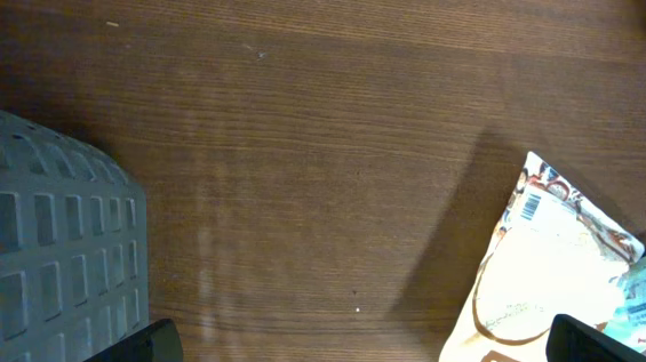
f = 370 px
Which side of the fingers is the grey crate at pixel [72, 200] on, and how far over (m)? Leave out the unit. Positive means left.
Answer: +0.171
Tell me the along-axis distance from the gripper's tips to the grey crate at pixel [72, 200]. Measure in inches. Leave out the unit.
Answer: 4.8
